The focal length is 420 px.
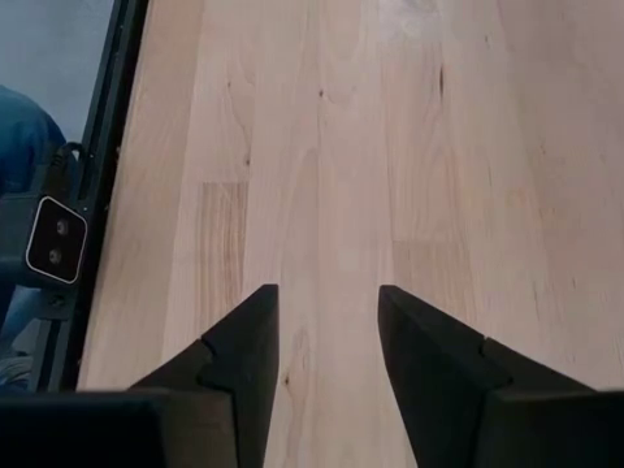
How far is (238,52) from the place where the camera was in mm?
324

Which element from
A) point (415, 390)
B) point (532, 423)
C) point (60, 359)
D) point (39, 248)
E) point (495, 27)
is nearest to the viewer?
point (532, 423)

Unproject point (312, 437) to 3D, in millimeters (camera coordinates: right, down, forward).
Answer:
(0, 112, 232)

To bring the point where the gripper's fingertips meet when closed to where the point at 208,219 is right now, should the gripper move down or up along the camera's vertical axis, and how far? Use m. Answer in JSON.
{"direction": "up", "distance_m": 0.028}

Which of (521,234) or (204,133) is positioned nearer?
(521,234)

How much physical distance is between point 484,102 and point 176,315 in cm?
25.5

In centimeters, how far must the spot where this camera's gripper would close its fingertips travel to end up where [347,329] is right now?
14.7

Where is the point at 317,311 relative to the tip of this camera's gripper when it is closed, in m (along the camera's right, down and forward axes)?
(-0.003, 0.028, 0.146)

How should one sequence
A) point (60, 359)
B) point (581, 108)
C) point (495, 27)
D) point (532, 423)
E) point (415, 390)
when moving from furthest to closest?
1. point (495, 27)
2. point (581, 108)
3. point (60, 359)
4. point (415, 390)
5. point (532, 423)

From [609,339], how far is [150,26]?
39.0cm

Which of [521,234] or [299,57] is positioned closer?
[521,234]

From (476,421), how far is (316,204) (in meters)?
0.222

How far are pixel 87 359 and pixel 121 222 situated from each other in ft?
0.292

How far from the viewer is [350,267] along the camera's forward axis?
10.39 inches

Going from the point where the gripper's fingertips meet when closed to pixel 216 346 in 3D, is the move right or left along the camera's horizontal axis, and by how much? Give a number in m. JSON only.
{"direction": "left", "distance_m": 0.022}

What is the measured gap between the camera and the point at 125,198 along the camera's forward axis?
285mm

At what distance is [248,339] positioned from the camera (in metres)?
0.073

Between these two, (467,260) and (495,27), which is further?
(495,27)

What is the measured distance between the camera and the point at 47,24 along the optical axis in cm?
39.7

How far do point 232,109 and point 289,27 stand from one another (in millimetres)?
86

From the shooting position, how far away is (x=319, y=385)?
241mm

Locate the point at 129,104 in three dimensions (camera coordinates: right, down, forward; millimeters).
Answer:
(-138, -98, 312)

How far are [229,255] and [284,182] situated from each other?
0.061 meters

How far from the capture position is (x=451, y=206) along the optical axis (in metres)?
0.276

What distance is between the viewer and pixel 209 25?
1.099 feet

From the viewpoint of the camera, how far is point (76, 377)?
0.249 meters

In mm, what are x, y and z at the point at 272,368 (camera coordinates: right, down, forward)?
(-9, 29, 91)
